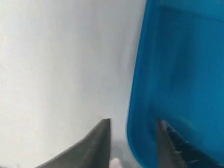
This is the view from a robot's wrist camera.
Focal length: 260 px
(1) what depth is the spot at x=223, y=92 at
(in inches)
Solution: The spot at x=223, y=92 has a depth from the camera of 5.9 in.
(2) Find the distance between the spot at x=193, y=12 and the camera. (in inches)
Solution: Seen from the camera, the spot at x=193, y=12 lies at a depth of 5.7 in.
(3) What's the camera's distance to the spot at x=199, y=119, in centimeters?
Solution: The spot at x=199, y=119 has a depth from the camera of 15.7 cm.
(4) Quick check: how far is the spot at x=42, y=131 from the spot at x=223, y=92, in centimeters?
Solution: The real-world distance between the spot at x=42, y=131 and the spot at x=223, y=92 is approximately 13.5 cm.
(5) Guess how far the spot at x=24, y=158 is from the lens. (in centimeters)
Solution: From the lens, the spot at x=24, y=158 is about 21.3 cm away.
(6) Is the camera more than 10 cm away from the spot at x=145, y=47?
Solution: yes
